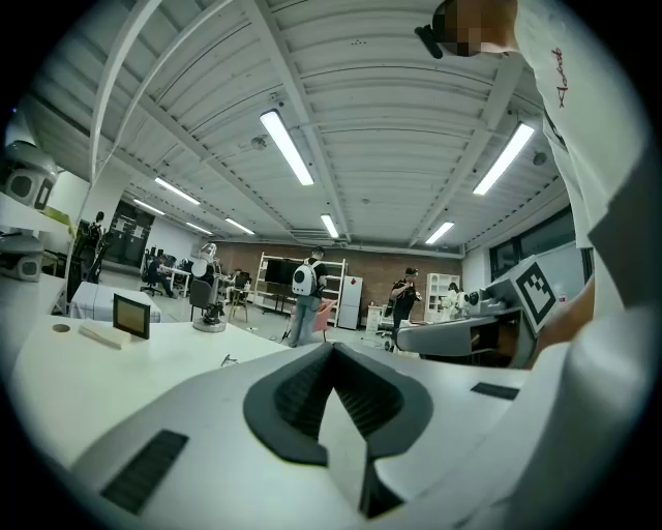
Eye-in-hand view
1. At what distance from the camera does the point at (389,157) appear? Answer in meters. Roughly is fine. Return JSON.
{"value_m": 1.9}
2. distance from camera to the point at (455,281)? Answer in meters. Roughly is fine. Return JSON.
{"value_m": 4.1}
3. In this picture, how far from the camera is the point at (387,285)? Answer in meters. Roughly is fine. Return JSON.
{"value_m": 4.6}
